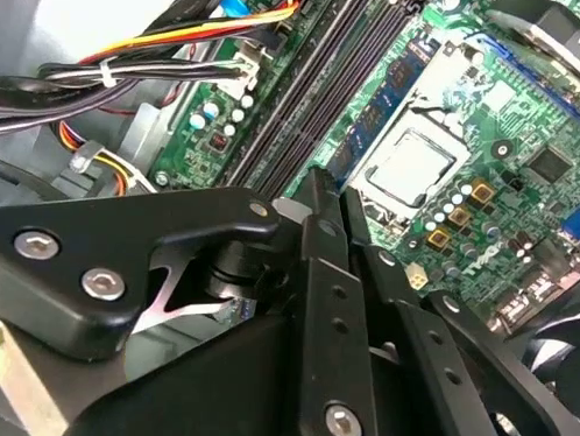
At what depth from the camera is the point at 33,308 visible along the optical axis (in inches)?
2.73

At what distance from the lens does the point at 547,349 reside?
0.25m

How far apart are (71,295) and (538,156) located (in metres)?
0.26

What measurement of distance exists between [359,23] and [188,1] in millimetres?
87

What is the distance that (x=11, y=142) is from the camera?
20.5cm

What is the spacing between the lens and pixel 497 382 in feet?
0.34

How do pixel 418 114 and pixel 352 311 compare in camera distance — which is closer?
pixel 352 311

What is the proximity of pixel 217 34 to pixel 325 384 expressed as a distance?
14.7cm

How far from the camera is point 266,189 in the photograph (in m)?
0.26

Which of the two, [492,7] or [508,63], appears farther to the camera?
[508,63]

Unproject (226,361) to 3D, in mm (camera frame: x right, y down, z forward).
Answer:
(-10, 24, 75)

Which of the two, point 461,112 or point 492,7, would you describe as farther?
point 461,112

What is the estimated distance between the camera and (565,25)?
15.8 cm

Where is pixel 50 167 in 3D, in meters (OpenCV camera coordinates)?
(-0.121, -0.026, 0.233)

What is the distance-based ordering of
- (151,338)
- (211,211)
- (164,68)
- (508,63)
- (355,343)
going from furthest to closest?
(151,338) > (508,63) > (164,68) > (211,211) > (355,343)

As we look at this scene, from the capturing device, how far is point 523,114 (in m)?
0.24

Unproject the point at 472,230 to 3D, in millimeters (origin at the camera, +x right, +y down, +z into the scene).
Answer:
(112, 8, 283)

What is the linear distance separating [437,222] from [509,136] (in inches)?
2.45

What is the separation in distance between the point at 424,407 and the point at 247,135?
0.19 metres

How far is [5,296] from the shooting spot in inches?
2.76

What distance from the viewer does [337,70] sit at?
22.9 centimetres

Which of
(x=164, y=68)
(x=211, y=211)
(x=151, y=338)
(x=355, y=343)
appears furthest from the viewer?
(x=151, y=338)
